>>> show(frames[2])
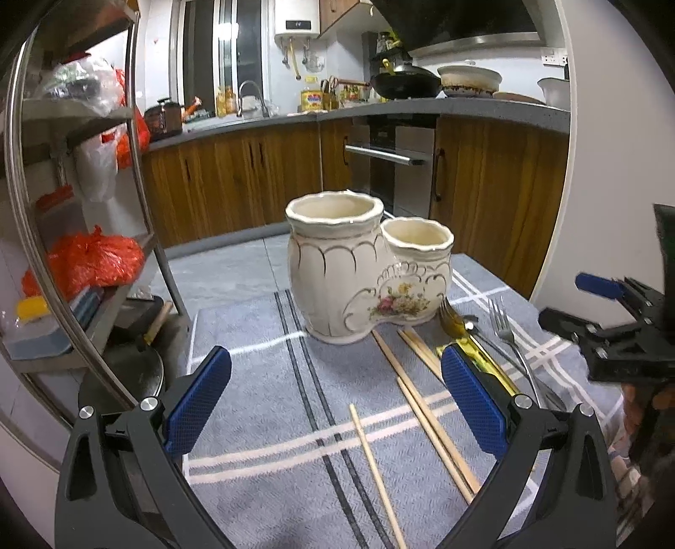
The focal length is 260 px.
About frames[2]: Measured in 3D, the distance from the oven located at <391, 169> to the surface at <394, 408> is 841mm.
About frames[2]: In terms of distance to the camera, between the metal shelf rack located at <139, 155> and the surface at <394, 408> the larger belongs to the metal shelf rack located at <139, 155>.
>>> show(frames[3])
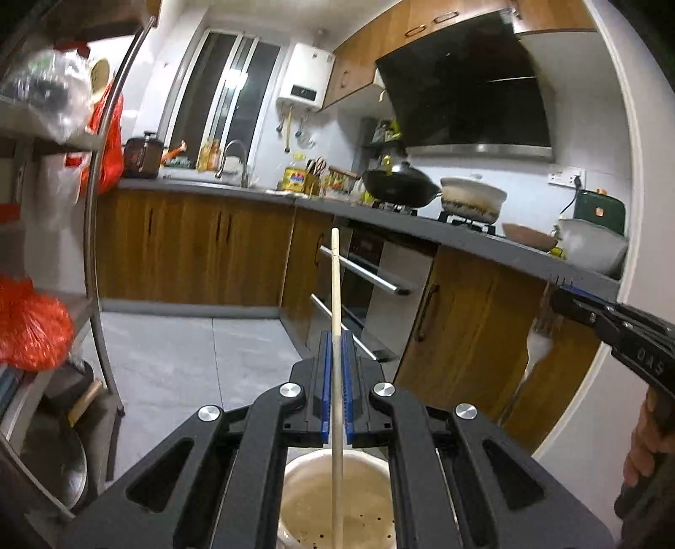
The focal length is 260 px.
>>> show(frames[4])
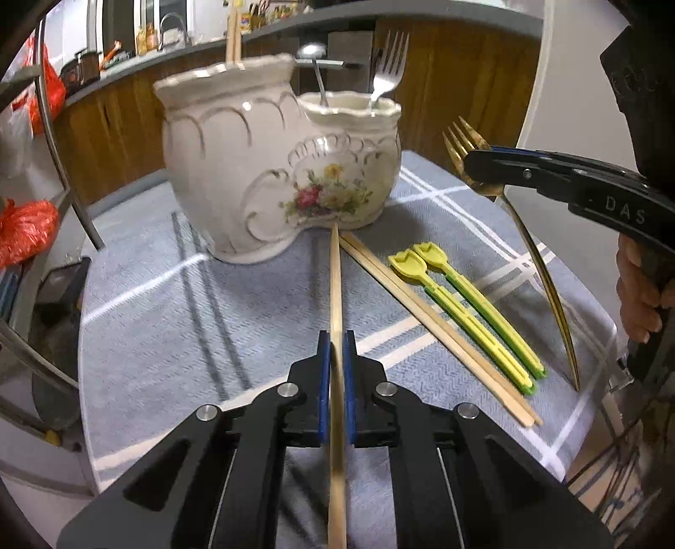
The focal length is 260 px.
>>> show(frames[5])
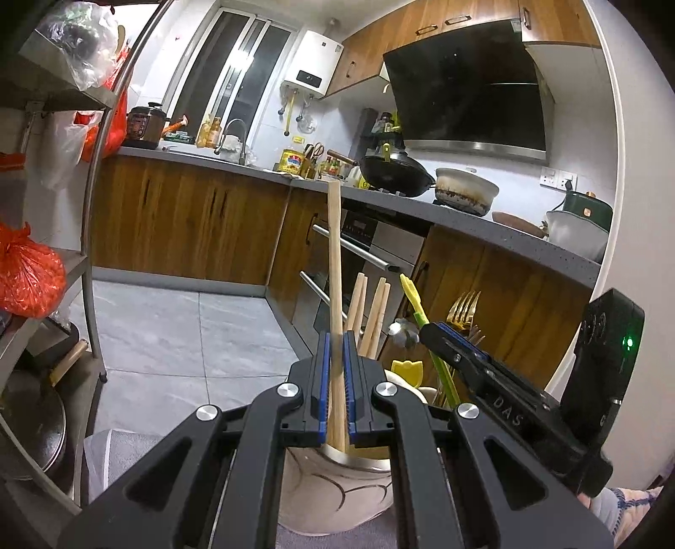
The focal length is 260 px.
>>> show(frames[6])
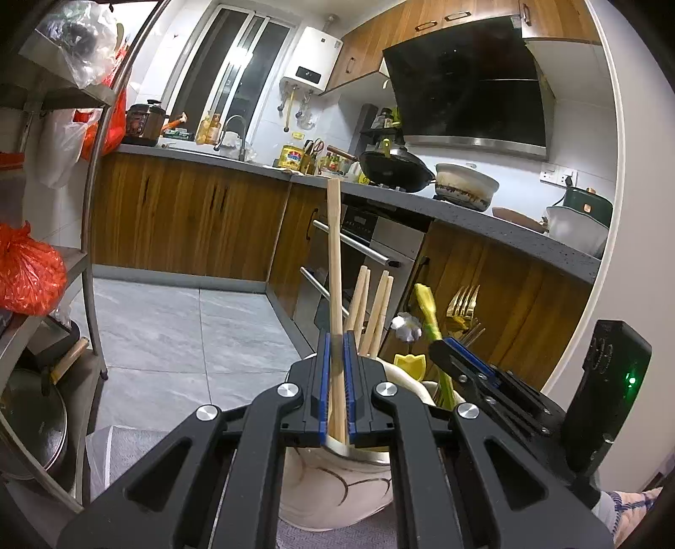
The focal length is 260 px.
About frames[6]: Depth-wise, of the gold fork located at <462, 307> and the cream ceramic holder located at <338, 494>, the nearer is the cream ceramic holder.
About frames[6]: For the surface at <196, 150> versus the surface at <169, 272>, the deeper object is the surface at <196, 150>.
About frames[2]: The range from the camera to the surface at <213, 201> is 1451mm.
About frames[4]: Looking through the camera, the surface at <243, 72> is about 87mm away.
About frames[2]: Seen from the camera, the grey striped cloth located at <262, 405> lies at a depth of 200mm.
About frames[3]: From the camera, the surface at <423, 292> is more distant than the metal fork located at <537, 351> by 481mm.
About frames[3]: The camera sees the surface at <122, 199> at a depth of 1008mm.
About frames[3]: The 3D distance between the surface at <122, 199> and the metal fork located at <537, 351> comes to 1622mm.
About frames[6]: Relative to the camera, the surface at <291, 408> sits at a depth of 74mm.
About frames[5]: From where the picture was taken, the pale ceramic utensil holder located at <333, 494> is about 92mm away.
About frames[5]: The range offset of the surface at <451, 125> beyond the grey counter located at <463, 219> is 544mm.
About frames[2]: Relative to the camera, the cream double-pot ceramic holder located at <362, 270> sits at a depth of 210mm.
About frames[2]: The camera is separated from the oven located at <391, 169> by 854mm.
